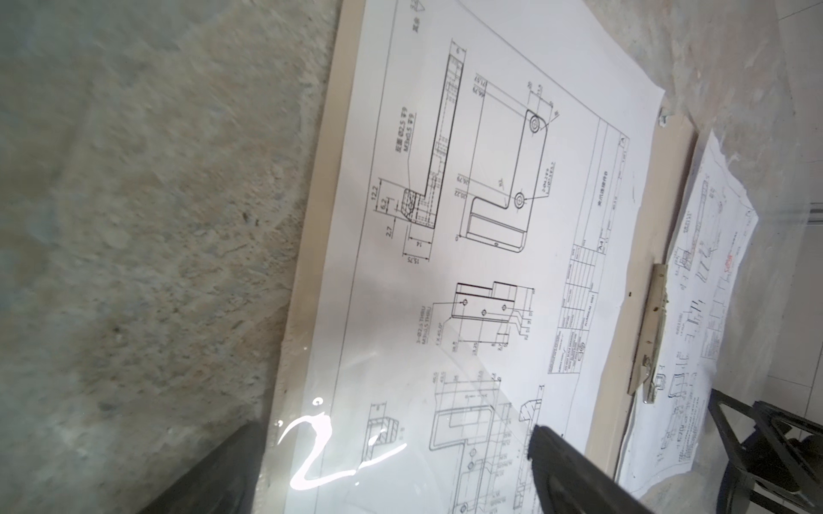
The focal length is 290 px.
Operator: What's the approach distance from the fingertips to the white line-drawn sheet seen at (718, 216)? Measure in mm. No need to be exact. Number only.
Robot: 220
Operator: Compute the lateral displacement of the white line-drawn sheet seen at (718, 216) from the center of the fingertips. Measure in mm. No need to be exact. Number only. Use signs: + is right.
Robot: 330
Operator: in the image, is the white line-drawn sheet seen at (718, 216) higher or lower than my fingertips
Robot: higher
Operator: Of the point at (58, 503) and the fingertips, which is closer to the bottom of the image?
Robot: the point at (58, 503)
